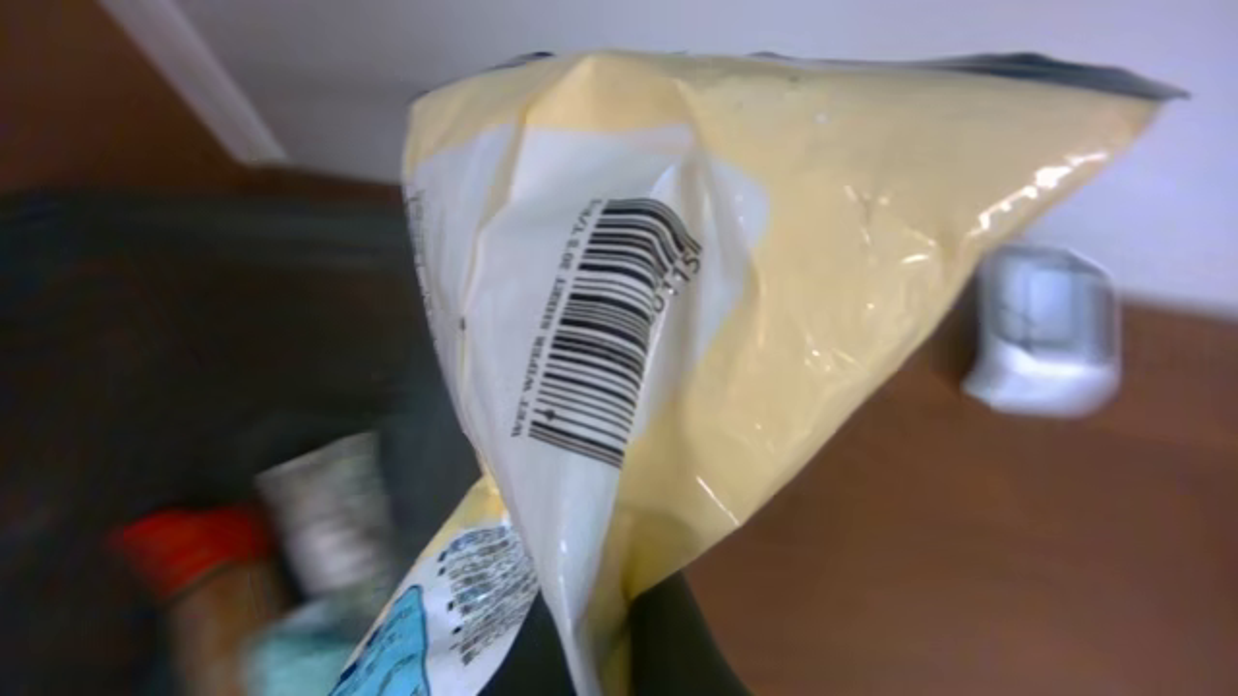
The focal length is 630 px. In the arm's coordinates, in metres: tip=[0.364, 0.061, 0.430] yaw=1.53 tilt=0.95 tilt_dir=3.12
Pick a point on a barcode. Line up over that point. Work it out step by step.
Barcode: at (587, 360)
Going straight down, the gripper lands at: (615, 571)
Gap right in the picture ~ -0.003 m
Gap up in the picture ~ 0.020 m
Picture right, in the arm's axes = (cos(yaw), sin(yaw)) = (cos(1.53), sin(1.53)) = (0.041, 0.999)
Picture up, in the arm's axes = (-sin(yaw), cos(yaw)) = (-0.999, 0.041)
Move = gap right * picture right + gap up * picture up = -0.003 * (0.041, 0.999) + 0.020 * (-0.999, 0.041) = (-0.020, -0.002) m
Target = tip + move = (0.364, 0.061) + (-0.020, -0.002) = (0.344, 0.059) m
Length of the move = sqrt((-0.020)**2 + (-0.002)**2) = 0.02010 m
Lined up before the move (within 0.02 m)? 0.02010 >= 0.02, so no
